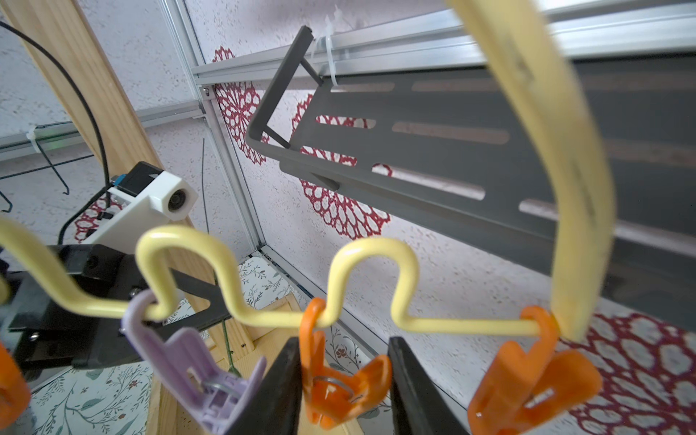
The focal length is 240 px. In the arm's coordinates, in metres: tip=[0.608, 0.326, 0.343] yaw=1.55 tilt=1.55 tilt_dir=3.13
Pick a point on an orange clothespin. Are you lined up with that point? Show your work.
Orange clothespin: pixel (339, 396)
Where the gripper would land if lowered straight down: (350, 371)
Gap right in the picture ~ -0.005 m
Gap up in the picture ~ -0.006 m
Picture right, in the arm's axes = (cos(yaw), sin(yaw)) = (cos(1.55), sin(1.55)) = (0.021, 1.000)
Picture up, in the arm's axes = (-sin(yaw), cos(yaw)) = (-1.000, 0.021)
Move = gap right * picture right + gap up * picture up = -0.005 * (0.021, 1.000) + (-0.006) * (-1.000, 0.021) = (0.006, -0.005) m
Target = tip + move = (0.608, 0.326) + (0.006, -0.005) = (0.614, 0.321) m
Distance to move = sqrt(0.006**2 + (-0.005)**2) = 0.008 m
Lined up (within 0.02 m)? 0.008 < 0.02, so yes
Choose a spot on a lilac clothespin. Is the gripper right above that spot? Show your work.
Lilac clothespin: pixel (216, 406)
Where the gripper would land if lowered straight down: (350, 371)
Gap right in the picture ~ -0.051 m
Gap up in the picture ~ -0.011 m
Picture right, in the arm's axes = (cos(yaw), sin(yaw)) = (cos(1.55), sin(1.55)) = (0.021, 1.000)
Picture up, in the arm's axes = (-sin(yaw), cos(yaw)) = (-1.000, 0.021)
Move = gap right * picture right + gap up * picture up = -0.051 * (0.021, 1.000) + (-0.011) * (-1.000, 0.021) = (0.010, -0.051) m
Target = tip + move = (0.608, 0.326) + (0.010, -0.051) = (0.618, 0.275) m
Distance to move = sqrt(0.010**2 + (-0.051)**2) = 0.052 m
Lined up (within 0.02 m)? 0.052 >= 0.02, so no
